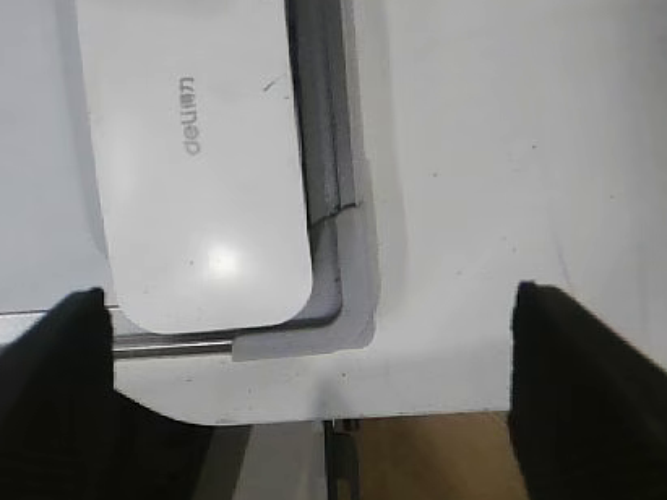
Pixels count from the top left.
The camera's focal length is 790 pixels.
Input: left or right to line up w/ the eraser seen at (x=193, y=132)?
A) left
B) right
Output: A)
Input: What distance along the pointing axis separates the jaws from the eraser seen at (x=193, y=132)?
A) 11.7 cm
B) 7.8 cm
Output: A)
